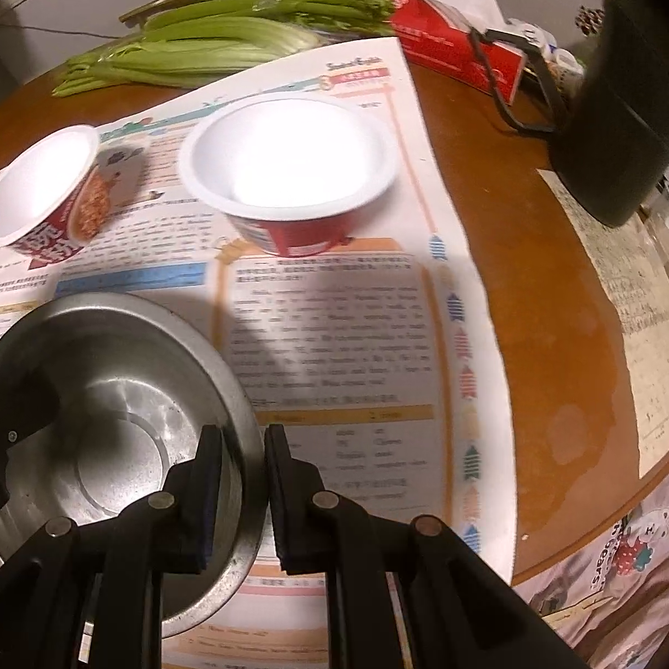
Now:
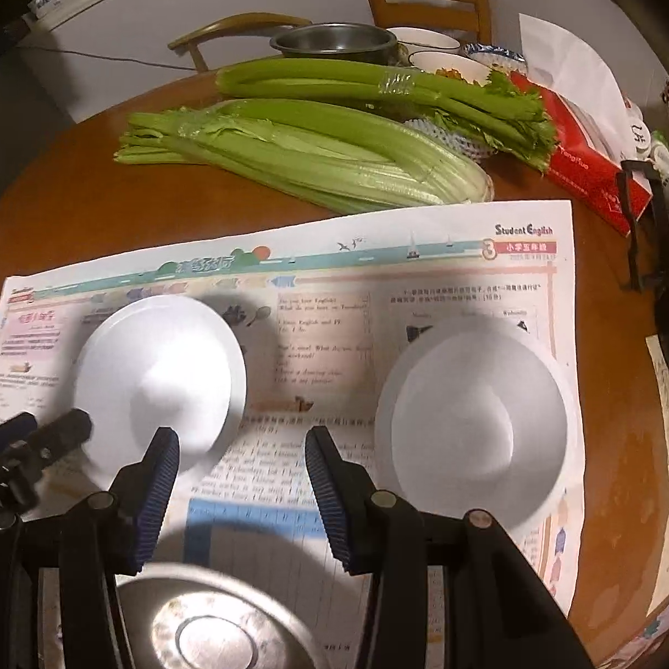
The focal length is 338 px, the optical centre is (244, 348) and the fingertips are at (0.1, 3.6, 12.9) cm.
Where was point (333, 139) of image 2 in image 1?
[206, 39]
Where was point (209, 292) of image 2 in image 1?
[102, 149]
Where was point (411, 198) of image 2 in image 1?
[255, 60]
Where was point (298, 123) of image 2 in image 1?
[184, 36]
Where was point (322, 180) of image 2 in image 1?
[192, 63]
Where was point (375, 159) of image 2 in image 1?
[232, 43]
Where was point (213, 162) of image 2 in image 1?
[126, 79]
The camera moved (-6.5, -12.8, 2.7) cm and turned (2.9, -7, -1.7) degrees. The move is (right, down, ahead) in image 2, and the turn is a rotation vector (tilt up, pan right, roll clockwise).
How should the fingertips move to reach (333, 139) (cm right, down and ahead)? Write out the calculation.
Match in image 1: (206, 39)
Lens distortion: too large to triangulate
Estimated depth ~ 20.8 cm
Right of the camera ~ 6.6 cm
Down from the camera ~ -15.4 cm
From the fingertips = (right, down, depth) - fingertips = (6.6, -15.4, 20.8) - (0.1, 3.6, 12.9) = (6.5, -19.0, 7.9) cm
If I closed now, would that point be between the fingertips? no
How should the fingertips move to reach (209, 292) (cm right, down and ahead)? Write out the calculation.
Match in image 1: (102, 149)
Lens distortion: too large to triangulate
Estimated depth ~ 24.1 cm
Right of the camera = (x - centre x) * depth / focal length = (209 - 244) * 24.1 / 338 = -2.5 cm
Down from the camera = (y - centre y) * depth / focal length = (292 - 348) * 24.1 / 338 = -4.0 cm
From the fingertips = (right, down, depth) - fingertips = (-2.5, -4.0, 24.1) - (0.1, 3.6, 12.9) = (-2.6, -7.6, 11.2) cm
If I closed now, would that point be between the fingertips? no
